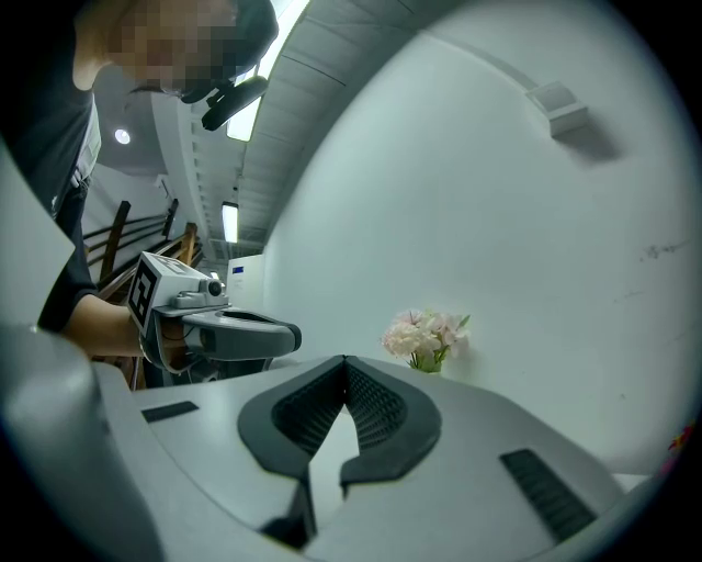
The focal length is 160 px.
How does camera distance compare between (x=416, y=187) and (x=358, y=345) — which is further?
(x=358, y=345)

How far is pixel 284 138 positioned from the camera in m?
1.344

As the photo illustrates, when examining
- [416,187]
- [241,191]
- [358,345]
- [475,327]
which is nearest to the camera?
[475,327]

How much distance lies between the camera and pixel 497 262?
211 millimetres

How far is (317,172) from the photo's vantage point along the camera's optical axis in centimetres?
94.7

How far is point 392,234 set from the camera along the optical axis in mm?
407

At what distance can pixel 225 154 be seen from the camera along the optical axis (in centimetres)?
137.8

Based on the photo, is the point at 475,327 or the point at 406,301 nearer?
the point at 475,327

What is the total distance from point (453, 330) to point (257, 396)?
23.4cm

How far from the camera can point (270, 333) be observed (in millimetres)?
118

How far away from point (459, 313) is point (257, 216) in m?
3.178

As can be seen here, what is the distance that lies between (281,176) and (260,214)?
39.00 inches

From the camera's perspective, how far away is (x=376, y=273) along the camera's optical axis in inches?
17.56

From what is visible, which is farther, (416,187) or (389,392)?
(416,187)

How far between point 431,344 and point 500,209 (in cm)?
24.1

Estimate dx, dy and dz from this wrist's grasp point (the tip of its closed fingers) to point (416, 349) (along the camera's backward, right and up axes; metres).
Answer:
(-0.095, 0.092, -0.040)

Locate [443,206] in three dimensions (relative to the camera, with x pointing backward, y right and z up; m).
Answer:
(-0.293, 0.184, 0.144)

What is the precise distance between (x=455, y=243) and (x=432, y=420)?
0.302 m

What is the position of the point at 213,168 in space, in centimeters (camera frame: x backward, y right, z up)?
(-151.5, -176.6, 141.0)

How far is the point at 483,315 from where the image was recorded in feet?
0.735

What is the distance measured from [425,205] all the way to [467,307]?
228mm

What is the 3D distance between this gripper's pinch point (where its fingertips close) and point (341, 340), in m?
0.483

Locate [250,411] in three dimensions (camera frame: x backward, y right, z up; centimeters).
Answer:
(-4.4, -3.6, -4.7)

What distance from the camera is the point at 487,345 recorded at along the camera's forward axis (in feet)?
0.693

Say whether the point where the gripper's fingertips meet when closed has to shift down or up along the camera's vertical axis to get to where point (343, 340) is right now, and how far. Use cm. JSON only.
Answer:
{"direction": "down", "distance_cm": 16.0}

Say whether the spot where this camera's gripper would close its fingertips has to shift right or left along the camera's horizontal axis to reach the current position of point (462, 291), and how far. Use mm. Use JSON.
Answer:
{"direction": "right", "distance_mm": 199}

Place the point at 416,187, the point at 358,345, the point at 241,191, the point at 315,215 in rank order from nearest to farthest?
the point at 416,187, the point at 358,345, the point at 315,215, the point at 241,191
